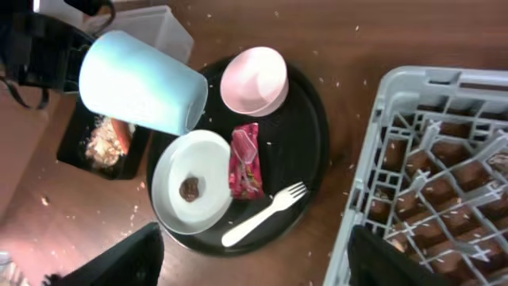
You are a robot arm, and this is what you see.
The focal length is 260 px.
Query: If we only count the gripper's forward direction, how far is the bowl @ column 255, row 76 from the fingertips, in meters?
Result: 0.417 m ahead.
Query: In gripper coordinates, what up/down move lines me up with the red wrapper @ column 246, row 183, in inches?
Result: The gripper should go 6.2 in down.
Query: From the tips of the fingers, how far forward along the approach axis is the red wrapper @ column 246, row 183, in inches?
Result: That'd be 10.7 in.
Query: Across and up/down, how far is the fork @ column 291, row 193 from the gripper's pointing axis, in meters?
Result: Shift 0.058 m to the right and 0.158 m down.
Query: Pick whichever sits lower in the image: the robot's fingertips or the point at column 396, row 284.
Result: In the image, the point at column 396, row 284 appears lower than the robot's fingertips.
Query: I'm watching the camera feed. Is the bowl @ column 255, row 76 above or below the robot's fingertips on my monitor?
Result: The bowl @ column 255, row 76 appears above the robot's fingertips in the camera image.
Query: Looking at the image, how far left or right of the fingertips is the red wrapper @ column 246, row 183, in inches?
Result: Close to 0.4 in to the left.
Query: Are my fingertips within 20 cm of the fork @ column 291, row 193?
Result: no
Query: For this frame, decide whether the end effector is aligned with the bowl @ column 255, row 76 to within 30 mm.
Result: yes
